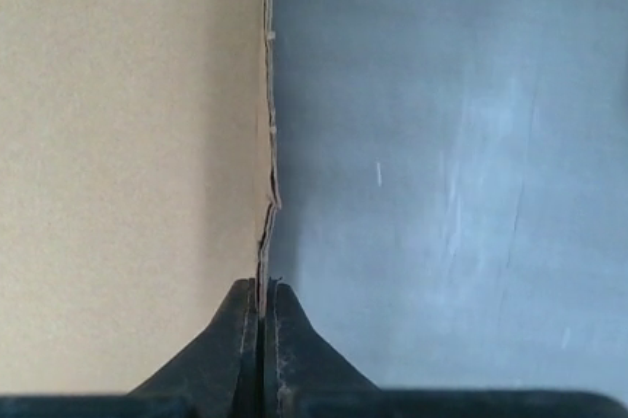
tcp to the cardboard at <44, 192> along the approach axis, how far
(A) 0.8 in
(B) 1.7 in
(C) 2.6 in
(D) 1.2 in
B
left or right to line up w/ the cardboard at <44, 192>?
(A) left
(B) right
A
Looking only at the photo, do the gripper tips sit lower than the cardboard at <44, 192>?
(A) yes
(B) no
A
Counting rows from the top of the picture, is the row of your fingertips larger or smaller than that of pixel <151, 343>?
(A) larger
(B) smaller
B
